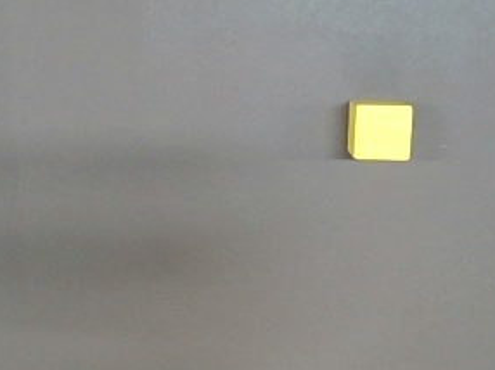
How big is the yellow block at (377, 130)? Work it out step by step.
Real size ~ 5.5 cm
Endpoints: (348, 130), (411, 130)
Apparent size = 411 - 348 = 63 px
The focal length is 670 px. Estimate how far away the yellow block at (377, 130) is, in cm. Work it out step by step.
Distance from the camera = focal length * real size / apparent size = 670 * 5.5 / 63 = 58.5 cm
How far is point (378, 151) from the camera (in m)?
0.596
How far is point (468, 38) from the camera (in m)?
0.620
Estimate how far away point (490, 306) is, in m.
0.664
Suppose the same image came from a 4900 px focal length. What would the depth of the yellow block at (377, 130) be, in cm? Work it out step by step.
Distance from the camera = focal length * real size / apparent size = 4900 * 5.5 / 63 = 427.8 cm
